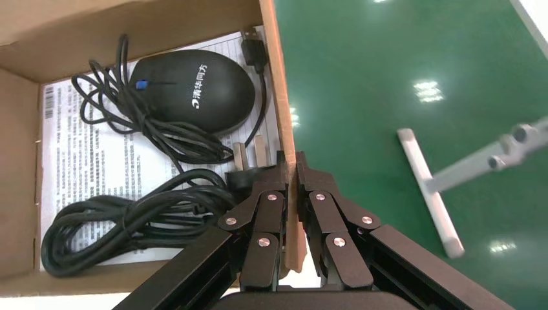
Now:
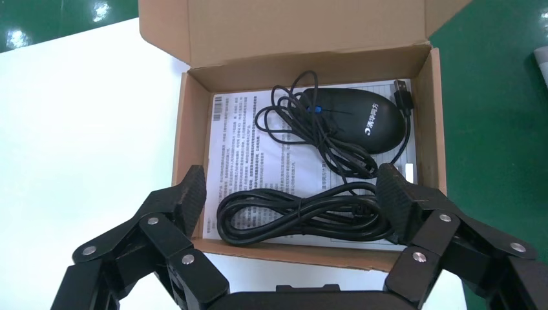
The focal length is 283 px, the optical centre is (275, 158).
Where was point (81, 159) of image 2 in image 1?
out of view
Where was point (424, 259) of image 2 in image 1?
on the gripper
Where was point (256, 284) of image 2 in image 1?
out of view
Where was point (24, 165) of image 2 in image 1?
out of view
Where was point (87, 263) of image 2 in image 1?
on the gripper
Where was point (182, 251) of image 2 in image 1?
on the gripper
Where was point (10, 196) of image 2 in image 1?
out of view
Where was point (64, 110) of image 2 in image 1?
out of view
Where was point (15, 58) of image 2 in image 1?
out of view
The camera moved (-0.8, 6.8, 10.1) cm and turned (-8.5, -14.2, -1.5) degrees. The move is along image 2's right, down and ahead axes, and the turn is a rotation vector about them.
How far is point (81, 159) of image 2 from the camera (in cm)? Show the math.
Same point in image 1: out of view, so can't triangulate
Depth by eye ≈ 38.4 cm
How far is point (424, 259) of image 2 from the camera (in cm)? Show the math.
Same point in image 1: it moves with the camera, so can't triangulate
Depth by eye ≈ 7.9 cm
